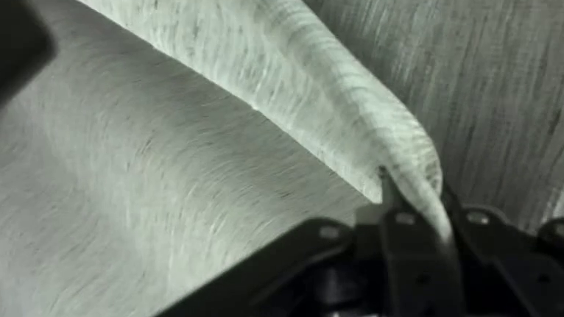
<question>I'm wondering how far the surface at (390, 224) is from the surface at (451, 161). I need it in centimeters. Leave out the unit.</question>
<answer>6.9</answer>
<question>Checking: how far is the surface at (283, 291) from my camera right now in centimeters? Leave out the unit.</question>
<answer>10.4</answer>
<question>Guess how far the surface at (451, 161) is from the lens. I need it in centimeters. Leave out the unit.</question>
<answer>18.4</answer>
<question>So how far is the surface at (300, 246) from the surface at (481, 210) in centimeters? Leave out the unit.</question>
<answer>4.7</answer>
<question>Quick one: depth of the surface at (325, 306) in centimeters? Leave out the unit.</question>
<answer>12.4</answer>
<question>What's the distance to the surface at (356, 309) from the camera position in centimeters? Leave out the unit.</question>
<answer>12.6</answer>
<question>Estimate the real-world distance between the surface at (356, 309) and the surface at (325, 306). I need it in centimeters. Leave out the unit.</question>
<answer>0.8</answer>
